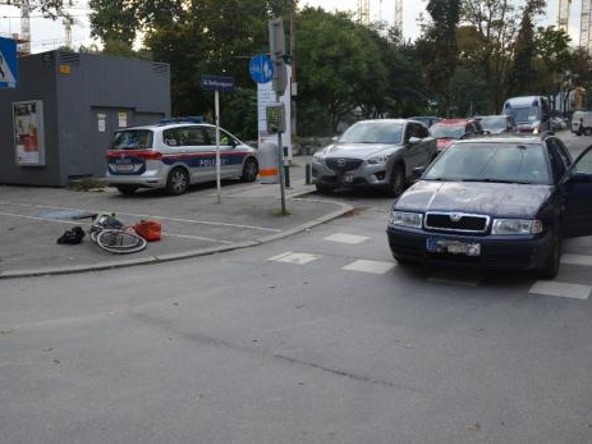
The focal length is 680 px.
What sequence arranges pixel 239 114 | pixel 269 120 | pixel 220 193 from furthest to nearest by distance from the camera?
pixel 239 114 → pixel 220 193 → pixel 269 120

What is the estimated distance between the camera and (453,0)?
216 ft

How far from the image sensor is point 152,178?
15508 mm

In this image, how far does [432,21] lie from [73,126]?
53762 mm

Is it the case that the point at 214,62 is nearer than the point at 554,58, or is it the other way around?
the point at 214,62

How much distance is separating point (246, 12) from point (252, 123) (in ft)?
35.9

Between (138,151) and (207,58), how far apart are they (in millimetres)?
27545

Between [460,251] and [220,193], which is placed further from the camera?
[220,193]

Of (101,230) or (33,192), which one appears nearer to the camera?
(101,230)

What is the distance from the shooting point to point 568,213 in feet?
27.4

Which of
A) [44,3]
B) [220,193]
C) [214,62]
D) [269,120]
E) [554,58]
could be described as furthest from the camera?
[554,58]

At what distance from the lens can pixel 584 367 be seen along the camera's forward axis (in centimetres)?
507

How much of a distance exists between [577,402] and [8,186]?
1905 cm

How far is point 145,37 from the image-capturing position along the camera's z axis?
45.1m

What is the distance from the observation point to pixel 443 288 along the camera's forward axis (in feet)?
24.5

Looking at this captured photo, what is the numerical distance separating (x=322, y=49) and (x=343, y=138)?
29805mm

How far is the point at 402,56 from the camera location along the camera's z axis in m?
64.2

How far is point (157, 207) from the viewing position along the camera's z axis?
1419 centimetres

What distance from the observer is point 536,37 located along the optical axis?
59783mm

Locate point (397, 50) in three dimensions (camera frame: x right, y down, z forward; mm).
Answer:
(9533, -16223, 65092)

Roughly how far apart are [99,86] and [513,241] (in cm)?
1511

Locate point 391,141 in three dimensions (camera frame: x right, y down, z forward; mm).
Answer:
(2200, -1854, 15817)

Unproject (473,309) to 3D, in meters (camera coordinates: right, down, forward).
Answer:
(1.71, 0.84, 6.67)
